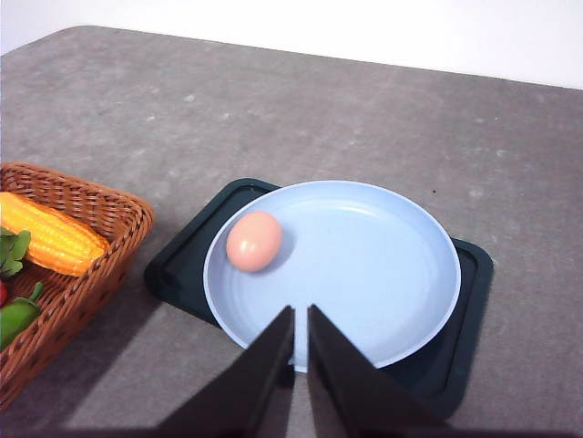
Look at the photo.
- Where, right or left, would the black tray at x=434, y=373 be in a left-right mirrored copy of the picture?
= left
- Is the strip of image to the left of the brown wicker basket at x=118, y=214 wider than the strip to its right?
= no
